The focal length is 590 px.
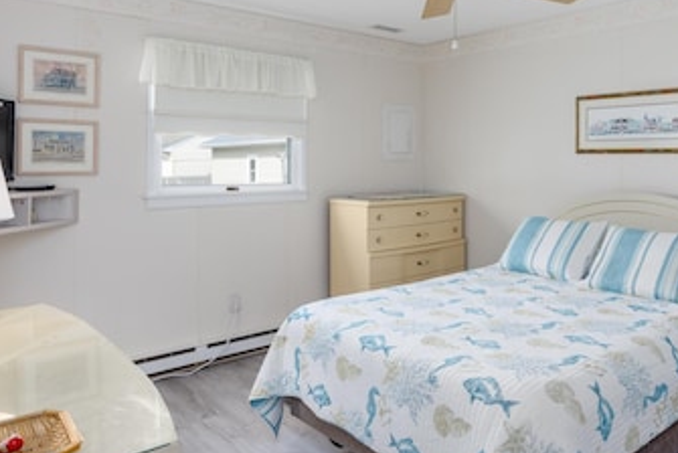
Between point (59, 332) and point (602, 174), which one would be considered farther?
point (602, 174)

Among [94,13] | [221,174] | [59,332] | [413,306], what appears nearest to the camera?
[59,332]

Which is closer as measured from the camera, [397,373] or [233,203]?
[397,373]

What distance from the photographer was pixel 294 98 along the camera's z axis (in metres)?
4.60

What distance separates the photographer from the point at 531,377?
206 cm

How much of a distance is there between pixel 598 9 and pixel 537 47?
1.90 feet

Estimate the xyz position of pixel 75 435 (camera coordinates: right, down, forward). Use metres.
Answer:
(-0.50, 0.40, 1.32)

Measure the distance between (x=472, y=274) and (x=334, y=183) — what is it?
161 centimetres

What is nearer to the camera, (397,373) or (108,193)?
(397,373)

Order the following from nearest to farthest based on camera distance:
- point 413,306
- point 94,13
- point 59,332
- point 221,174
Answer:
point 59,332, point 413,306, point 94,13, point 221,174

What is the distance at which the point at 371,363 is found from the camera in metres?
2.49

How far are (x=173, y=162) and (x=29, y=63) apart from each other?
1004mm

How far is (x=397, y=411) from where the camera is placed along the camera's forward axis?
234cm

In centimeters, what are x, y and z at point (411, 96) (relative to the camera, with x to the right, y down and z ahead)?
(69, -121, 529)

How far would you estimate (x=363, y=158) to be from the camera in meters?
5.05

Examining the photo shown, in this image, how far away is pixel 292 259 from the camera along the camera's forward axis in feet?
15.6

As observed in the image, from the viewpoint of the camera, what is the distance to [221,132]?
4329mm

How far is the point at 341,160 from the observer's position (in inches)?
194

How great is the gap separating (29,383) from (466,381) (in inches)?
51.5

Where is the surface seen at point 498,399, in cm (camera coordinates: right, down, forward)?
(55, 58, 199)

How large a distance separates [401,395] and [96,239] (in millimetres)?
2426

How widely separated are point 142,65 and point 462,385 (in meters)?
2.98

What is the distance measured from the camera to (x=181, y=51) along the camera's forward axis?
4034 mm
